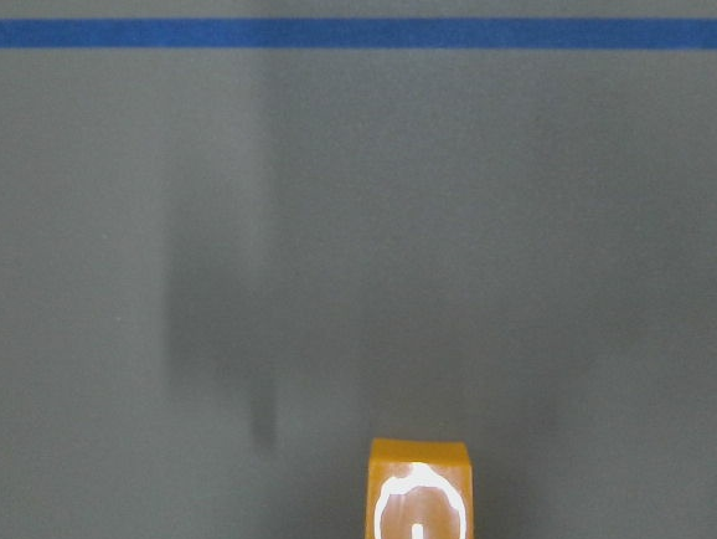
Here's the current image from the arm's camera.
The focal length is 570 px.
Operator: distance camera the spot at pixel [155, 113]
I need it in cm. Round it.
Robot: 19 cm
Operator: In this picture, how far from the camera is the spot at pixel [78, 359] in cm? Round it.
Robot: 20 cm
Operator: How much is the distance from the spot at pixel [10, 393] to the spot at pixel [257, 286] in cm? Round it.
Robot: 10 cm
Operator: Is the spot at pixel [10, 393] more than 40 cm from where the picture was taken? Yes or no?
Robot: No
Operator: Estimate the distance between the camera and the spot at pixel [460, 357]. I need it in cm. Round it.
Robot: 19 cm
